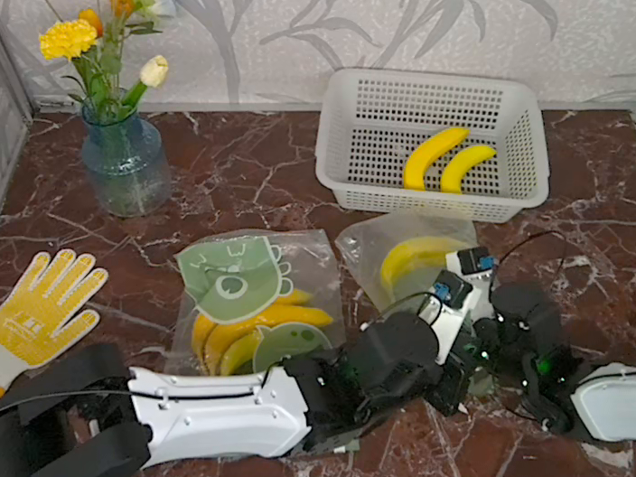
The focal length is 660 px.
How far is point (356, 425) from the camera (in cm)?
62.0
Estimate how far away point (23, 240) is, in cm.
105.6
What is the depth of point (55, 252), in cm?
103.3
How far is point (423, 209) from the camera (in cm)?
103.7
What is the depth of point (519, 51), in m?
1.19
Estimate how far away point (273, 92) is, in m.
1.25
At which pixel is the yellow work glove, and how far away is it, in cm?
(45, 314), 95.8 cm
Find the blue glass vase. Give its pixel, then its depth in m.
(125, 163), 1.002 m
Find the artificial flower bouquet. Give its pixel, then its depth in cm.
(93, 42), 88.1 cm
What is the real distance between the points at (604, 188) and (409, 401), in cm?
62.4
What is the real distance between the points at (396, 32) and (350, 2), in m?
0.10
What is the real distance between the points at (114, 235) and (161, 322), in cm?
18.2
